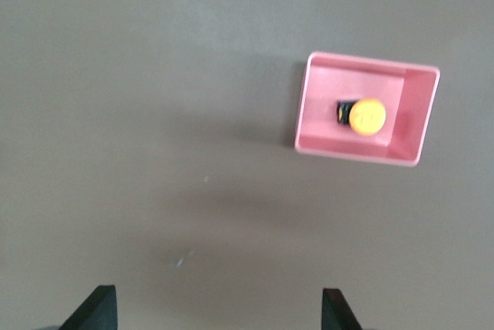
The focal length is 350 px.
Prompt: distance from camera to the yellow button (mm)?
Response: 376 mm

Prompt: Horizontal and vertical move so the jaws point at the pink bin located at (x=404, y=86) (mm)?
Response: right 216 mm, up 131 mm

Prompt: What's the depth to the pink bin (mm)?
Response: 442 mm

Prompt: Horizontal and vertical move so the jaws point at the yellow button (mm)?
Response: right 145 mm, up 95 mm

